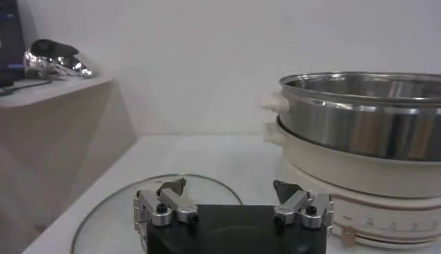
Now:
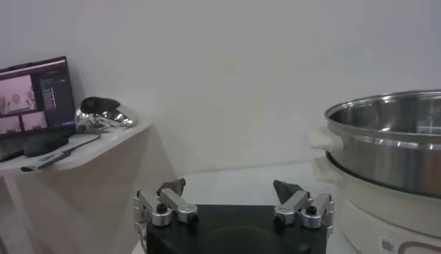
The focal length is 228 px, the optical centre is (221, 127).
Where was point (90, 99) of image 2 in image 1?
[43, 42]
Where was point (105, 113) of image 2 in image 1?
[60, 59]
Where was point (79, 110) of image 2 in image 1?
[29, 53]
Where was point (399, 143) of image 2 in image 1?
[338, 104]
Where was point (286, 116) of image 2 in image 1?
[251, 87]
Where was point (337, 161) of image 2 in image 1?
[284, 124]
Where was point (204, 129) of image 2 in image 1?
[169, 91]
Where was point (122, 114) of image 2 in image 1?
[80, 63]
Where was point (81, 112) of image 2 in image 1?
[32, 56]
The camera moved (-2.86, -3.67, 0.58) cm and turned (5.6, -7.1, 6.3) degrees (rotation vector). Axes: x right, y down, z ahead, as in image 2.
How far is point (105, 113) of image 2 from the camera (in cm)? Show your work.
Match in image 1: (60, 59)
Lens distortion: small
Without the rotation = (60, 59) rotated by (-5.6, 7.1, -6.3) degrees = (97, 101)
Parallax in y = 101 - 113 = -12 px
Pixels from centre = 101 - 127 = -26 px
Depth = (focal length * move down - pixels from centre * move ahead) / parallax = (228 * (-3.67) - (-26) * 0.58) / (-12) = (-836.76 - (-15.08)) / (-12) = -821.68 / (-12) = 68.5 cm
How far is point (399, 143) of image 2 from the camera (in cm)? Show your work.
Match in image 1: (338, 104)
Lens distortion: small
Without the rotation = (338, 104) rotated by (-5.6, 7.1, -6.3) degrees = (373, 110)
Parallax in y = 110 - 143 = -33 px
Pixels from centre = 110 - 127 = -17 px
Depth = (focal length * move down - pixels from centre * move ahead) / parallax = (228 * (-3.67) - (-17) * 0.58) / (-33) = (-836.76 - (-9.86)) / (-33) = -826.9 / (-33) = 25.1 cm
